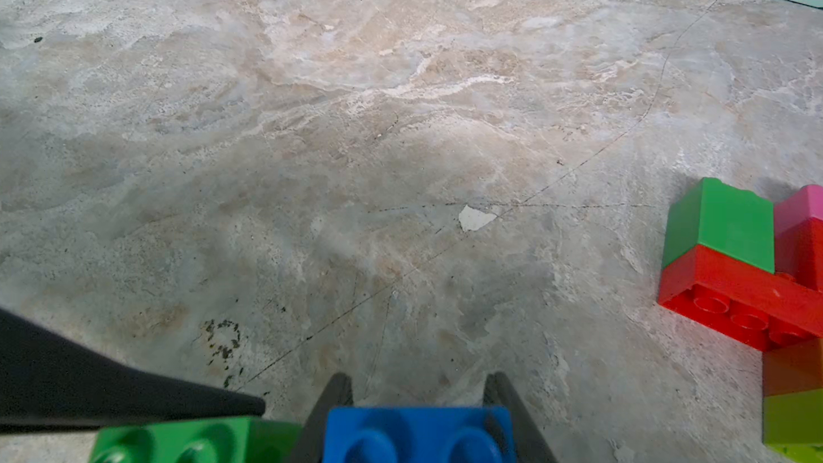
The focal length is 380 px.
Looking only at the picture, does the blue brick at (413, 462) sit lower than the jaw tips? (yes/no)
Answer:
yes
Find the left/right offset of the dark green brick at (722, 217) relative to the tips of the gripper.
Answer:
right 14.7 centimetres
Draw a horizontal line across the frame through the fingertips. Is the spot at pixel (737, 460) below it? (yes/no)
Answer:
yes
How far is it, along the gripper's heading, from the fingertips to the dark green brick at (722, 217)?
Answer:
about 9.3 centimetres
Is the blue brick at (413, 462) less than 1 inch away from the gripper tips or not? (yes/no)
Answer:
no
